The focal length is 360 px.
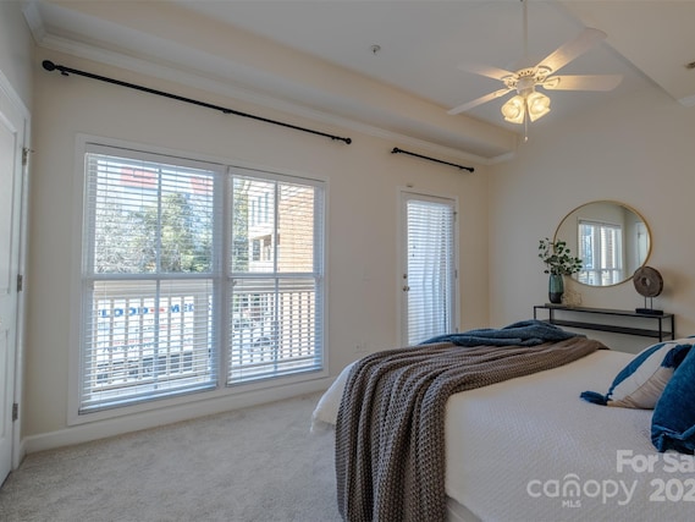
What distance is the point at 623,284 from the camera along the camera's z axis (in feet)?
12.5

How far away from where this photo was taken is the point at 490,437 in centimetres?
125

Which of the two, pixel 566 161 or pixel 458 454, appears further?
pixel 566 161

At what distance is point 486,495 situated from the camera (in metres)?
1.20

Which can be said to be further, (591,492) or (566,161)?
(566,161)

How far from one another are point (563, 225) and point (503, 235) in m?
0.76

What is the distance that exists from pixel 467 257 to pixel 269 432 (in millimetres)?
3305

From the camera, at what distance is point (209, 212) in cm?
303

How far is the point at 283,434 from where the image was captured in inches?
102

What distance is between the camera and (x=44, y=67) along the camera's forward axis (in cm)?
240

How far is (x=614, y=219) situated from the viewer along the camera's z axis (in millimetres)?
3858

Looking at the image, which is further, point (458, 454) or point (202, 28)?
point (202, 28)

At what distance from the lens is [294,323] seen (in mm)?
3454

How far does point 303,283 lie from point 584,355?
7.60 feet

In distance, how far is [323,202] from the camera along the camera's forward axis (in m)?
3.64

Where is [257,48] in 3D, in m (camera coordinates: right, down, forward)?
(-0.70, -1.65, 2.84)

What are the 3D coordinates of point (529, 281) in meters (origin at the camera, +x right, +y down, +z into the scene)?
(2.30, 0.26, 4.58)

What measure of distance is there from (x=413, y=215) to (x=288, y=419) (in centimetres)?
264

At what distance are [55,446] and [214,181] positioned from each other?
2143mm

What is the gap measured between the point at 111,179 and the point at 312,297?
1893 millimetres

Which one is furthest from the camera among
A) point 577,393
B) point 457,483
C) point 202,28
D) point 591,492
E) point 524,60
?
point 202,28

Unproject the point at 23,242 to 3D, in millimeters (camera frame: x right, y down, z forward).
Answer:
(-1969, -112, 2241)

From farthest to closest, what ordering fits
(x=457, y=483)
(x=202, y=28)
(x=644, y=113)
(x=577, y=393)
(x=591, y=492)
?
(x=644, y=113), (x=202, y=28), (x=577, y=393), (x=457, y=483), (x=591, y=492)
